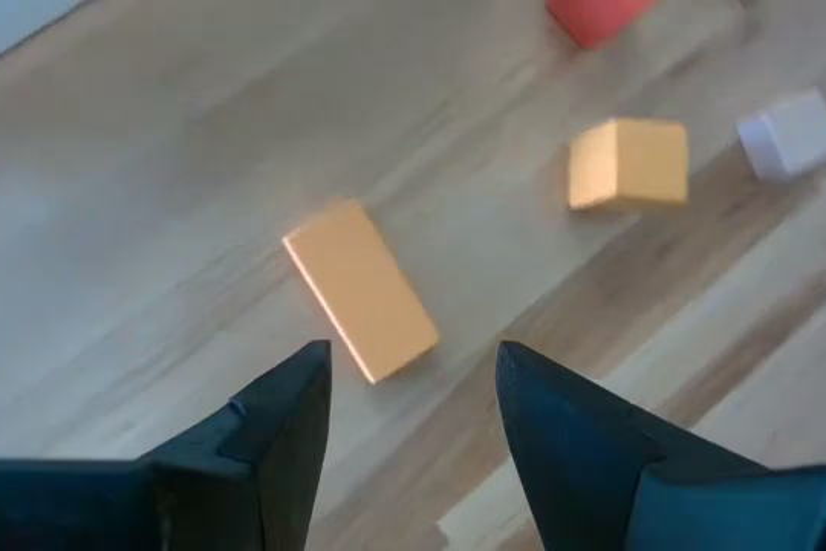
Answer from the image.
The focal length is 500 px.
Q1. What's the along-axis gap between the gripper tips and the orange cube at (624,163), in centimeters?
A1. 8.7 cm

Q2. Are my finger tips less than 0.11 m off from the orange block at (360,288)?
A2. yes

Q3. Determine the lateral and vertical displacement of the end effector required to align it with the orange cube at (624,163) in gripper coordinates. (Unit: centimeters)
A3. right: 8.0 cm / up: 3.4 cm

